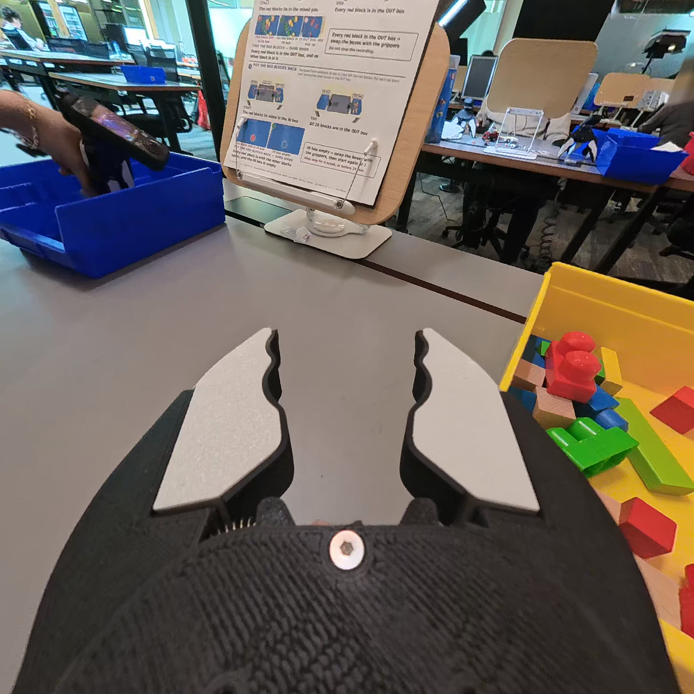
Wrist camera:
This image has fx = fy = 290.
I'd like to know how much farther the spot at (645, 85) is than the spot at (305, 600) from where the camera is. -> approx. 2.515 meters
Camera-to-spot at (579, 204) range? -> approx. 1.278 meters
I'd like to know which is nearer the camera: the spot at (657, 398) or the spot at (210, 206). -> the spot at (657, 398)
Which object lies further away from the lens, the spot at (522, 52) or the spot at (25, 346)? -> the spot at (522, 52)
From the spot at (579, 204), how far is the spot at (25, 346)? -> approx. 1.788 meters
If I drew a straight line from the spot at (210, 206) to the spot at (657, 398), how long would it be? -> approx. 0.709 meters
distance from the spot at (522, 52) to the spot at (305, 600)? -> approx. 1.741 meters
